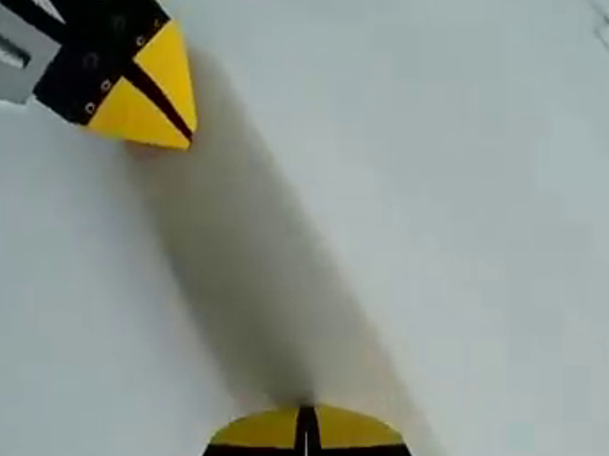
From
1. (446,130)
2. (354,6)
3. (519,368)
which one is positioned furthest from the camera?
(354,6)

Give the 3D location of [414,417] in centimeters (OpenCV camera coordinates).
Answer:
(4.8, 8.1, 14.2)

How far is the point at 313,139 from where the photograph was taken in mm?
176

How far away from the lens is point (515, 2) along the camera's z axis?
20.0 cm

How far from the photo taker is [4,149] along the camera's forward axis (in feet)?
0.642

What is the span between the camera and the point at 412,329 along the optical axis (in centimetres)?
15.1

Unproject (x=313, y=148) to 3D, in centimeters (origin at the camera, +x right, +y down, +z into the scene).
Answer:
(0.4, -3.8, 17.4)

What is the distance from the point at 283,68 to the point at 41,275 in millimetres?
176

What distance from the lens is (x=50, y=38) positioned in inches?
2.95

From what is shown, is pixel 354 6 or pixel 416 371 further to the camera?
pixel 354 6

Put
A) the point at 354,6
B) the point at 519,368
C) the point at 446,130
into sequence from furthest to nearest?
1. the point at 354,6
2. the point at 446,130
3. the point at 519,368

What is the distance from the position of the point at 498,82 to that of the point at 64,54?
20.6cm

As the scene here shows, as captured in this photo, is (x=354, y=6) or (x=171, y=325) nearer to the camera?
(x=171, y=325)

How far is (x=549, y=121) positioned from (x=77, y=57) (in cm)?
22.2

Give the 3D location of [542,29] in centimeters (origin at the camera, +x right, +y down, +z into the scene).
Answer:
(16.3, -13.8, 19.3)

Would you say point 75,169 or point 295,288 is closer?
point 295,288

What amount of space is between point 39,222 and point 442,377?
226 millimetres

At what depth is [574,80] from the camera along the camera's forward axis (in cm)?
18.2

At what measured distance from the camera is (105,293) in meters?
0.165

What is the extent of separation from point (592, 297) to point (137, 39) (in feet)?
0.738

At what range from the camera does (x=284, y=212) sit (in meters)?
0.166

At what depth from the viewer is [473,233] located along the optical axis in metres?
0.158

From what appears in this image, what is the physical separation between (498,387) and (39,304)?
0.235 meters
